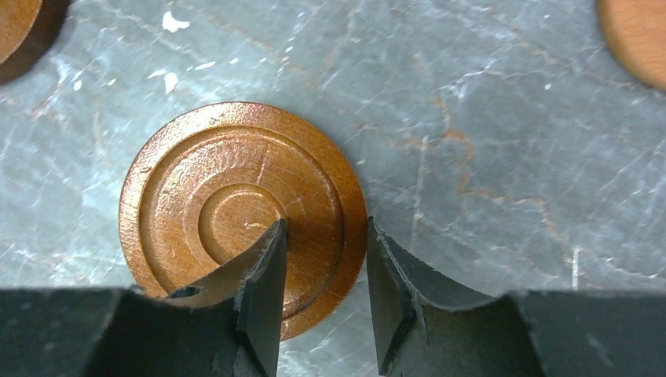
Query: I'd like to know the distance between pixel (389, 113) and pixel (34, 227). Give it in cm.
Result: 17.6cm
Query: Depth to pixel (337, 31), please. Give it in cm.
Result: 14.6cm
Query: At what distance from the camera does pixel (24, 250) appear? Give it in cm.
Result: 16.3cm
